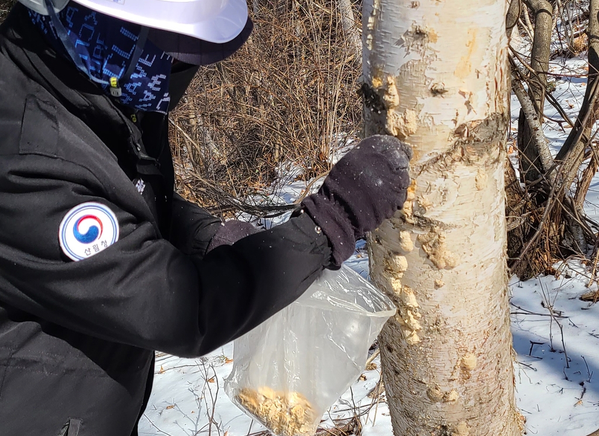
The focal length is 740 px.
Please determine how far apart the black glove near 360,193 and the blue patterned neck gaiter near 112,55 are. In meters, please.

0.350 m

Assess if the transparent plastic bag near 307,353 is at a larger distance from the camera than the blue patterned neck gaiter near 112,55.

Yes

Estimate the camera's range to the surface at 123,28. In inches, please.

36.2 in

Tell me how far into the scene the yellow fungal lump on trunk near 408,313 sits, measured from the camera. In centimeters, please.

106.9 cm

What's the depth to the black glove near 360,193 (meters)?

0.923 m

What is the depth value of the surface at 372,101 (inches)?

39.0 in

